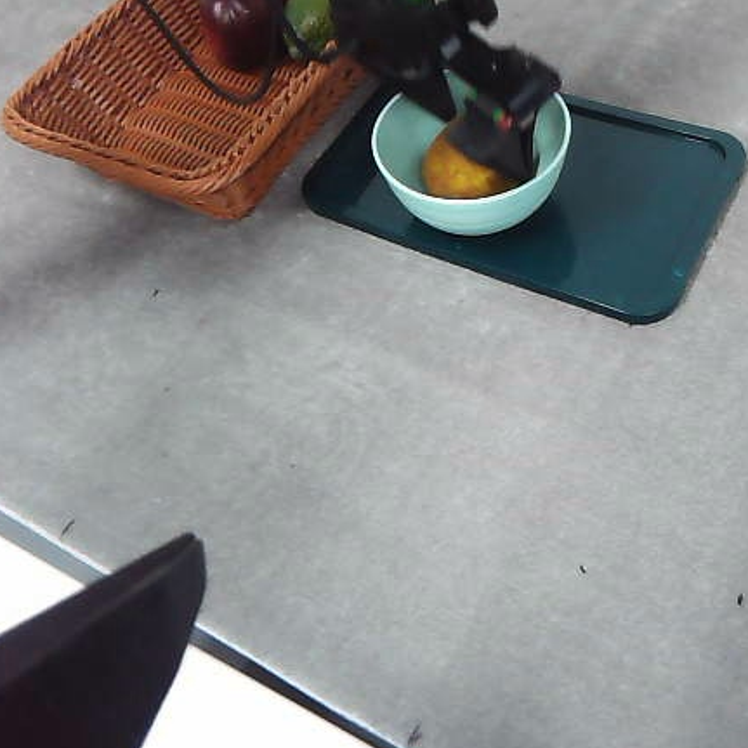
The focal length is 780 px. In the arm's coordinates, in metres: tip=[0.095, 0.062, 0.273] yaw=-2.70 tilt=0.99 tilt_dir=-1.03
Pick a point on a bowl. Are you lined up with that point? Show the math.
Bowl: pixel (405, 129)
Spot straight below the gripper: below the picture
Gap right in the picture ~ -0.084 m
Gap up in the picture ~ 0.358 m
Picture right, in the arm's axes = (cos(yaw), sin(yaw)) = (cos(-2.70), sin(-2.70)) = (-0.904, -0.427)
Picture up, in the arm's axes = (-sin(yaw), cos(yaw)) = (0.427, -0.904)
Move = gap right * picture right + gap up * picture up = -0.084 * (-0.904, -0.427) + 0.358 * (0.427, -0.904) = (0.229, -0.288) m
Target = tip + move = (0.095, 0.062) + (0.229, -0.288) = (0.324, -0.226) m
Distance to move = sqrt(0.229**2 + (-0.288)**2) = 0.368 m
Lined up (within 0.02 m)? 0.368 >= 0.02, so no
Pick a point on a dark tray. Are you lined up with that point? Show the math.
Dark tray: pixel (613, 245)
Spot straight below the gripper: below the picture
Gap right in the picture ~ 0.039 m
Gap up in the picture ~ 0.296 m
Picture right, in the arm's axes = (cos(yaw), sin(yaw)) = (cos(-2.70), sin(-2.70)) = (-0.904, -0.427)
Picture up, in the arm's axes = (-sin(yaw), cos(yaw)) = (0.427, -0.904)
Move = gap right * picture right + gap up * picture up = 0.039 * (-0.904, -0.427) + 0.296 * (0.427, -0.904) = (0.091, -0.284) m
Target = tip + move = (0.095, 0.062) + (0.091, -0.284) = (0.186, -0.222) m
Distance to move = sqrt(0.091**2 + (-0.284)**2) = 0.298 m
Lined up (within 0.02 m)? 0.298 >= 0.02, so no
